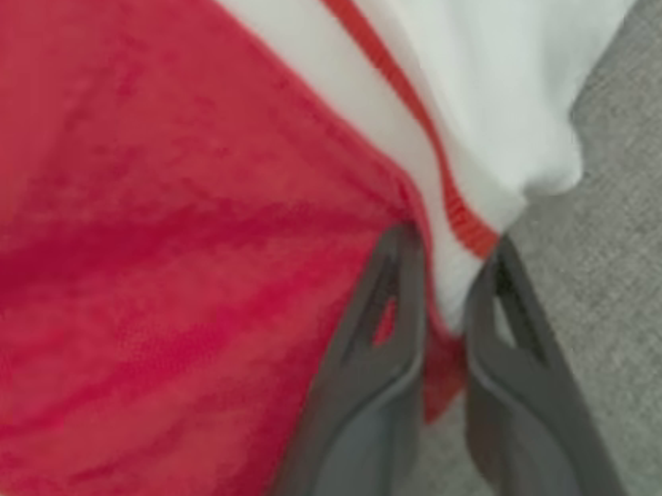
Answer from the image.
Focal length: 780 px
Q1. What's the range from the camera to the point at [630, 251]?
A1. Estimated at 133 mm.

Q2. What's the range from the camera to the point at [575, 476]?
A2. Estimated at 68 mm.

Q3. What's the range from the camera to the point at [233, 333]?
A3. Estimated at 111 mm.

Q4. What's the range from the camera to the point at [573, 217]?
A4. Estimated at 135 mm.

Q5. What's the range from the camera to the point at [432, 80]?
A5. Estimated at 106 mm.

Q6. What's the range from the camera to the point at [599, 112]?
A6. Estimated at 142 mm.

